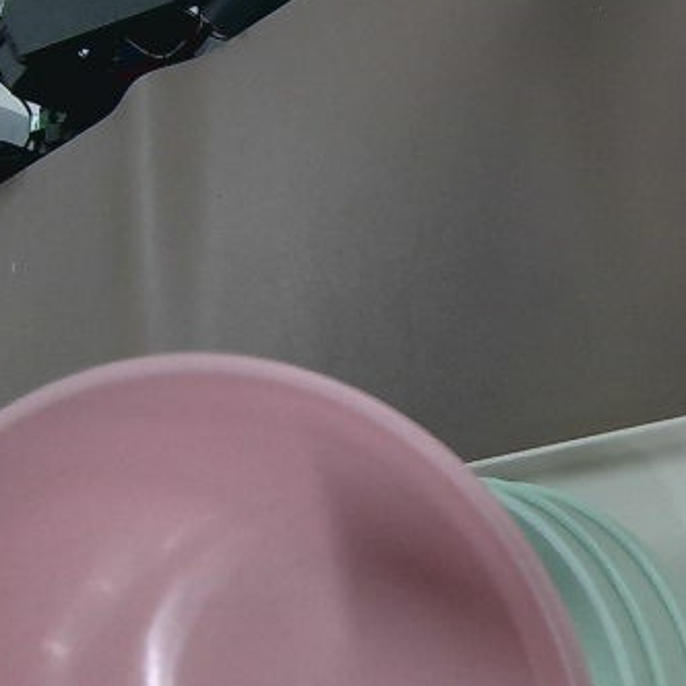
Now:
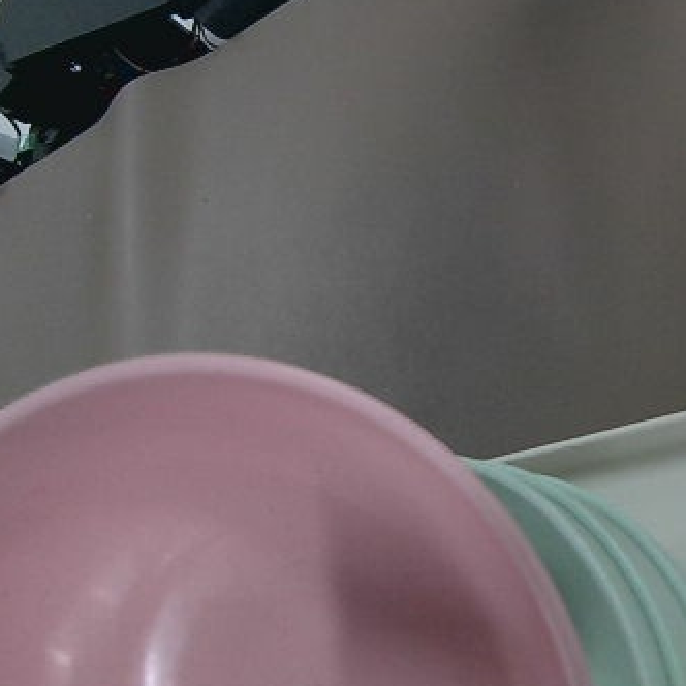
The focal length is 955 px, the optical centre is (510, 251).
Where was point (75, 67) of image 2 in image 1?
[83, 51]
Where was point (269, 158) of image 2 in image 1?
[279, 157]
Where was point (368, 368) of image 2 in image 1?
[381, 366]
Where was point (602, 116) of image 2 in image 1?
[595, 131]
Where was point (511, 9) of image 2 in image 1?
[508, 19]
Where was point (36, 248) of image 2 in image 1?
[57, 238]
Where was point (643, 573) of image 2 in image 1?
[631, 583]
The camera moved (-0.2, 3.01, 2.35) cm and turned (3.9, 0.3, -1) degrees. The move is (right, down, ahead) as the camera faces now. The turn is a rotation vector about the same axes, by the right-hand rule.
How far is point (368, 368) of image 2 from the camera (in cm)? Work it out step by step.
Match in image 1: (381, 366)
Lens distortion: small
With the camera's turn undone = (381, 366) rotated by (-3.9, -0.3, 1) degrees = (372, 430)
Shift in y = 430 - 368 = 62 px
Pixels from centre = 430 - 251 = 179 px
Depth = (focal length * move down - pixels from centre * move ahead) / shift = (955 * 3.01 - 179 * 2.35) / 62 = (2874.55 - 420.65) / 62 = 2453.9 / 62 = 39.6 cm
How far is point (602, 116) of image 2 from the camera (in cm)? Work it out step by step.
Match in image 1: (595, 131)
Lens distortion: small
With the camera's turn undone = (595, 131) rotated by (-3.9, -0.3, 1) degrees = (591, 198)
Shift in y = 198 - 116 = 82 px
Pixels from centre = 198 - 251 = -53 px
Depth = (focal length * move down - pixels from centre * move ahead) / shift = (955 * 3.01 - (-53) * 2.35) / 82 = (2874.55 - (-124.55)) / 82 = 2999.1 / 82 = 36.6 cm
